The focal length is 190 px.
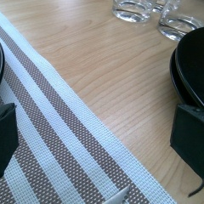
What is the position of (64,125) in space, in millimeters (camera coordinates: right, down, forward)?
(-31, 19, 146)

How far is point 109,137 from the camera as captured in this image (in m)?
0.15

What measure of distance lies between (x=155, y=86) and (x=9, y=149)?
158 millimetres

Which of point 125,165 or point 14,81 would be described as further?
point 14,81

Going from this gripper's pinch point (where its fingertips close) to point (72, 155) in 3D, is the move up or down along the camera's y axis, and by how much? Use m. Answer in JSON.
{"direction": "down", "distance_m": 0.031}

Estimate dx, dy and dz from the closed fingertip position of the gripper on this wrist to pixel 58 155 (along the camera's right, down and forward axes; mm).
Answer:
(-26, 31, 15)

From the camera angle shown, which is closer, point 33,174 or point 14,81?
point 33,174

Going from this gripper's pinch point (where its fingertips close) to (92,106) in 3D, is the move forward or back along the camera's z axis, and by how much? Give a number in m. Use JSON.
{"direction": "forward", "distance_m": 0.051}

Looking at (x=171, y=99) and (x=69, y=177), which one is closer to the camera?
(x=69, y=177)

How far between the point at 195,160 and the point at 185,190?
57mm

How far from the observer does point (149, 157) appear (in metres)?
0.14

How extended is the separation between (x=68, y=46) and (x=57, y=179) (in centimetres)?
15.9

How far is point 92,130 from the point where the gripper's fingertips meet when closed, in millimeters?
38

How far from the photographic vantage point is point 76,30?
249mm

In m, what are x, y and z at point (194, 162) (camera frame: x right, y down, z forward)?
(0.041, 0.027, 0.089)

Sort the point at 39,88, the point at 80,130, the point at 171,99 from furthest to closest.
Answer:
the point at 171,99 → the point at 39,88 → the point at 80,130

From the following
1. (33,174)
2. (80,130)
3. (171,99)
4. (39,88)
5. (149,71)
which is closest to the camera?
(33,174)

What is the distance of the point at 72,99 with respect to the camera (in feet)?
0.55

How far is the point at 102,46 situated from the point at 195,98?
13.6 centimetres

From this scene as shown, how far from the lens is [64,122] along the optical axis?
0.488ft

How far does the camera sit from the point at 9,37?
21.5 centimetres

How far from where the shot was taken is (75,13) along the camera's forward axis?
286mm

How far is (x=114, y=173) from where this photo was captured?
12.9cm

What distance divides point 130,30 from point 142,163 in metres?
0.20

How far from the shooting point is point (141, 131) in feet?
0.52

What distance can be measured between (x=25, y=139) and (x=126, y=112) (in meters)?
0.09

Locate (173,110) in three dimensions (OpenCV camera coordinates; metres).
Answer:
(0.066, 0.007, 0.181)
